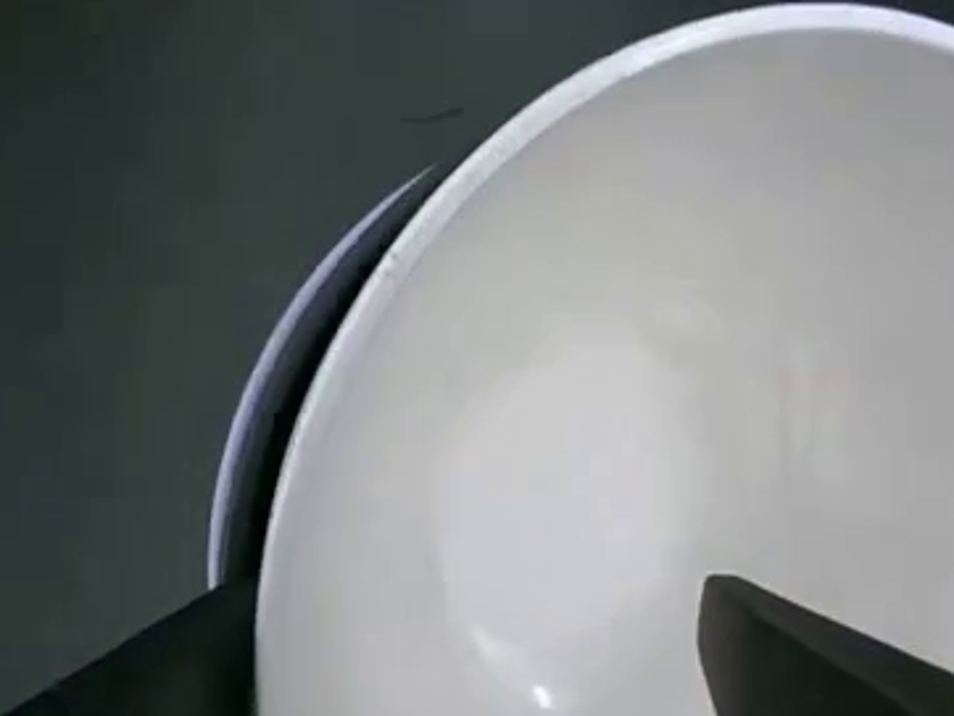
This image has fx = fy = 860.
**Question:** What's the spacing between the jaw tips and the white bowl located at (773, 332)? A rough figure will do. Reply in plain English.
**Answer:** Distance is 9cm.

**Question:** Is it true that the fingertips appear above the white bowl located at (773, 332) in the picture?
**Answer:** No.

